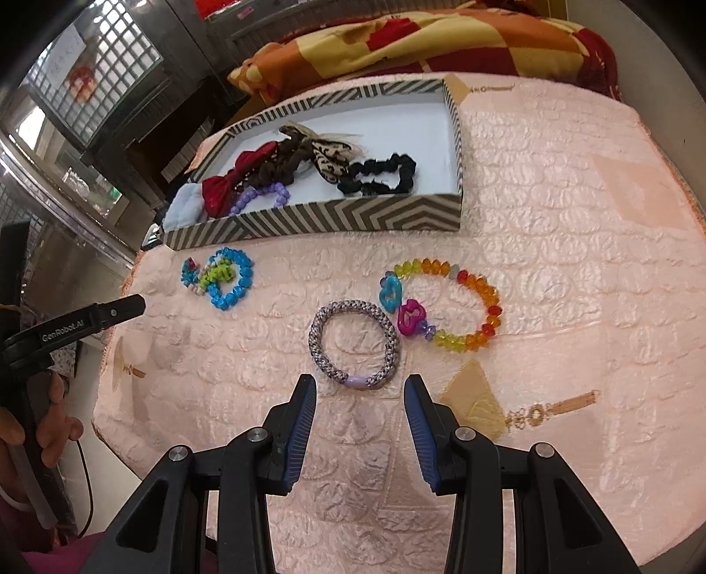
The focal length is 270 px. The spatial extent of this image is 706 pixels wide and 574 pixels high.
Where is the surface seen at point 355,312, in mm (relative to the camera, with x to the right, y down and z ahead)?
(0, 0, 180)

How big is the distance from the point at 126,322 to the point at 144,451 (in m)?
0.176

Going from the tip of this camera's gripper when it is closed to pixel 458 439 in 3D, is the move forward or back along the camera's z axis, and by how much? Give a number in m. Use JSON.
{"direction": "back", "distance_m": 0.056}

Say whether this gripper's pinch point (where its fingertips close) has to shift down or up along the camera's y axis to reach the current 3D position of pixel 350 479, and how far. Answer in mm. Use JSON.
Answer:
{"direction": "down", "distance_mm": 61}

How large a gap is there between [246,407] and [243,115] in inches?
24.69

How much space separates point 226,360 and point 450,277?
0.577ft

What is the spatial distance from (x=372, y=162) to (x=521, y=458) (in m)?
0.238

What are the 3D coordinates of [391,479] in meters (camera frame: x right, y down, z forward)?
(0.020, 0.094, 0.133)

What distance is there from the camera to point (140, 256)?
0.321m

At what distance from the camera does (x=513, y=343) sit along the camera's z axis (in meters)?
0.142

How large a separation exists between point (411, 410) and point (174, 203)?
332mm

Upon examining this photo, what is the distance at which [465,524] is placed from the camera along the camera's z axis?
44mm

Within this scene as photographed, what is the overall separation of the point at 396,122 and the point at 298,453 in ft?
1.059

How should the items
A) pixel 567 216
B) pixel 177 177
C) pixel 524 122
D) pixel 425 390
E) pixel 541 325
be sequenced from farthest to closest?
1. pixel 177 177
2. pixel 524 122
3. pixel 567 216
4. pixel 541 325
5. pixel 425 390

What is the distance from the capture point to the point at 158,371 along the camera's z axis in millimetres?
215

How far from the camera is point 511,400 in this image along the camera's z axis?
130 millimetres

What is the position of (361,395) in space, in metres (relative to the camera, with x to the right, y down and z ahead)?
(0.003, 0.049, 0.157)

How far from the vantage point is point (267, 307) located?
20.1 cm

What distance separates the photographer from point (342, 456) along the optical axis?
0.475 feet

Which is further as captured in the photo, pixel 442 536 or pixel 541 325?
pixel 541 325

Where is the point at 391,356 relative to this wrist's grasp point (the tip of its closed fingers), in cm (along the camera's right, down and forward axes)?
(2.0, -1.1, 2.8)

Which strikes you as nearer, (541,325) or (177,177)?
(541,325)

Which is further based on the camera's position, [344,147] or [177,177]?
[177,177]

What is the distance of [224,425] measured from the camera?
172 millimetres

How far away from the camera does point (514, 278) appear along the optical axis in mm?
157

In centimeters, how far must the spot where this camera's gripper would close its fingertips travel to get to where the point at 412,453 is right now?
5.2

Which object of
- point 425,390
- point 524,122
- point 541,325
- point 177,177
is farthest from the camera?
point 177,177
